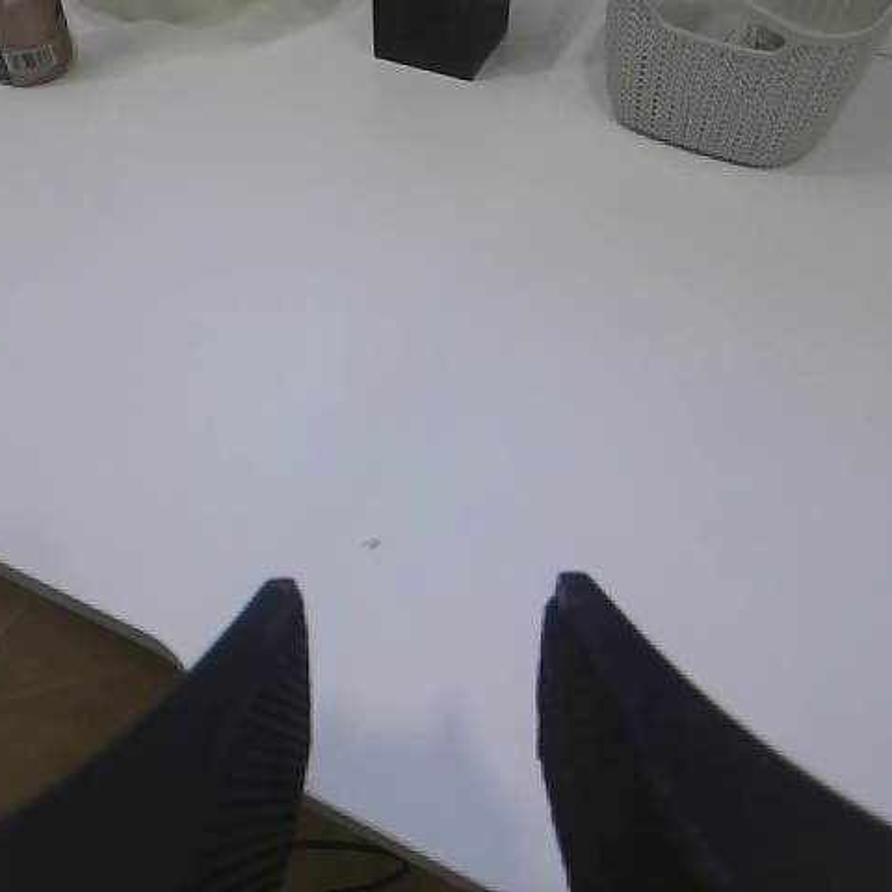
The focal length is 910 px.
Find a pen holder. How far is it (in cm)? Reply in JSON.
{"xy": [435, 36], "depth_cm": 58.6}
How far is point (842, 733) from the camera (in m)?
0.331
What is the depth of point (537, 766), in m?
0.322
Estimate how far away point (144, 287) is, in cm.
46.7
